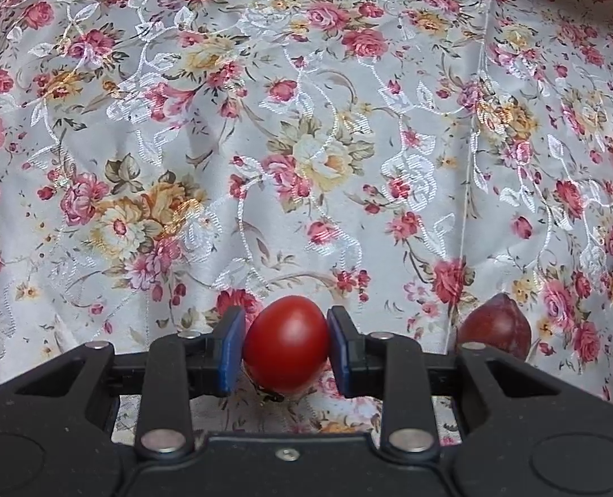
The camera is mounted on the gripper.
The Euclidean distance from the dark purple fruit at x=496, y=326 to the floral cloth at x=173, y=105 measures 187 millimeters.
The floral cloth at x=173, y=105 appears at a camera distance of 197 millimeters.
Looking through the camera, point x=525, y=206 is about 223 millimeters away.
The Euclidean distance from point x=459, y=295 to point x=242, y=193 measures 115 millimeters.
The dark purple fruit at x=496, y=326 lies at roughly 172 millimeters from the camera.
